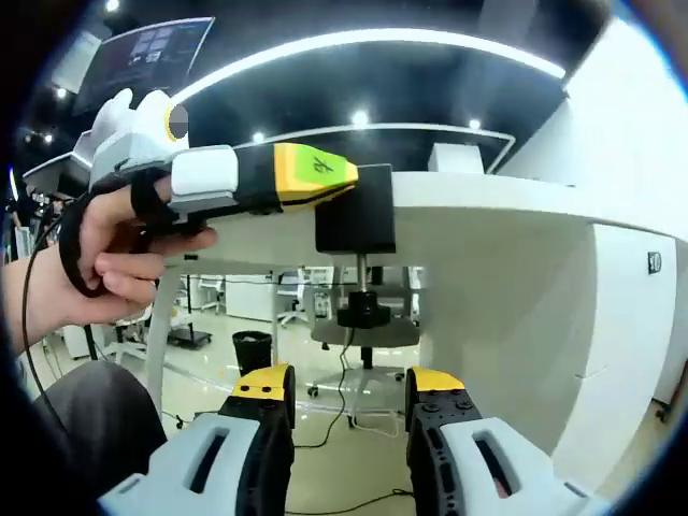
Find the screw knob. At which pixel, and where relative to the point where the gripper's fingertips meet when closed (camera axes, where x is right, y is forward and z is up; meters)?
(363, 312), offset (-0.005, 0.020, 0.020)

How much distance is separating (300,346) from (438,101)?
321.9cm

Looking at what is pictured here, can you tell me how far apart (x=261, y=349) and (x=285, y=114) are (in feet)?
9.423

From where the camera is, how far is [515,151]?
282.1cm

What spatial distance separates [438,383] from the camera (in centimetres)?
8.0

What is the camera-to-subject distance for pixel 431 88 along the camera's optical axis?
2064 millimetres

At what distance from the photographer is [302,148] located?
10.6 cm

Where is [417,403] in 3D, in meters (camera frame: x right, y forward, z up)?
(0.024, 0.070, -0.054)

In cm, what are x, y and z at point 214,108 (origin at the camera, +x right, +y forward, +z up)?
(-187.0, 211.0, 201.1)

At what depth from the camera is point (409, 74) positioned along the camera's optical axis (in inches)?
74.61

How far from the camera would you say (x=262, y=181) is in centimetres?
9.7

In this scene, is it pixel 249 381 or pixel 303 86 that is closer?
pixel 249 381

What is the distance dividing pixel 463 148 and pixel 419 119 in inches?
32.75

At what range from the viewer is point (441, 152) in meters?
2.941

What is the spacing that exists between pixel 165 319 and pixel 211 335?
1617mm

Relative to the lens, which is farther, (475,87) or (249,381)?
(475,87)

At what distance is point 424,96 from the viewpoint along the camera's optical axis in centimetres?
221.8

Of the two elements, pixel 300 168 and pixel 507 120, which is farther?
pixel 507 120
